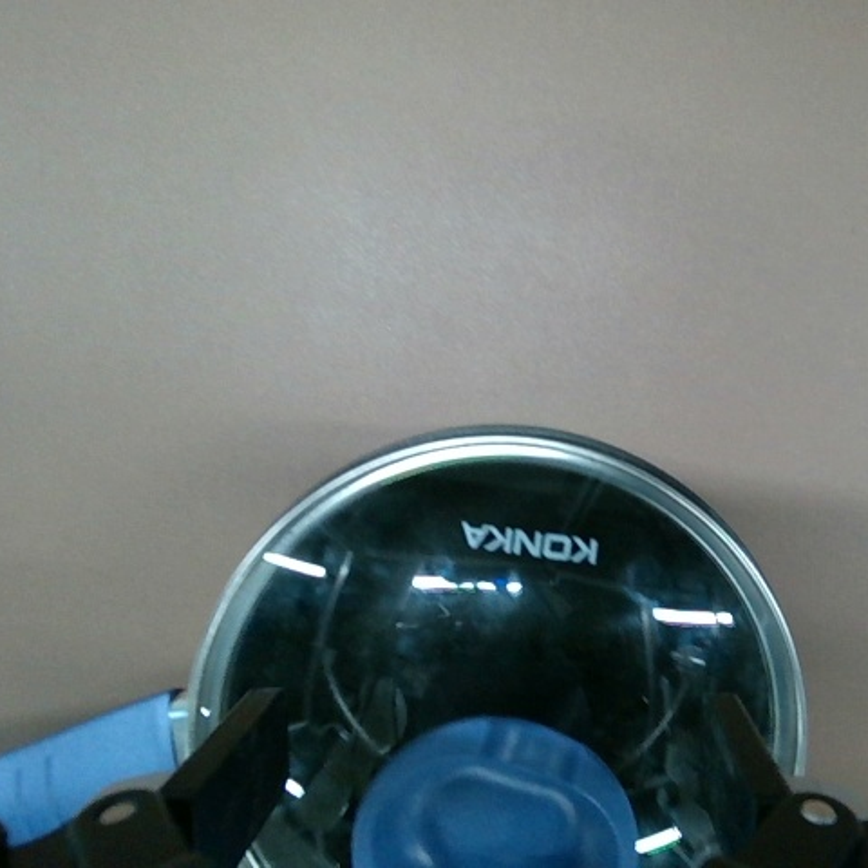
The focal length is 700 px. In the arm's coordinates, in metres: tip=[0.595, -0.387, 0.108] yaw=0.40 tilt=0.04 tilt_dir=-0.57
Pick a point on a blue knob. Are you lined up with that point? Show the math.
Blue knob: at (489, 814)
Spot straight below the gripper: (496, 706)
Offset right in the image ~ -0.001 m
Offset up in the image ~ -0.014 m
Image right, in the arm's axes = (cos(yaw), sin(yaw)) = (cos(0.40), sin(0.40)) = (0.921, 0.389)
Image up, in the arm's axes = (-sin(yaw), cos(yaw)) = (-0.389, 0.921)
Move = offset right * image right + offset up * image up = -0.001 * (0.921, 0.389) + (-0.014) * (-0.389, 0.921) = (0.005, -0.013) m
New position = tip + move = (0.595, -0.387) + (0.005, -0.013) = (0.600, -0.400) m
Length of the move = sqrt(0.005**2 + (-0.013)**2) = 0.014 m
Lined up (within 0.02 m)? 0.014 < 0.02, so yes
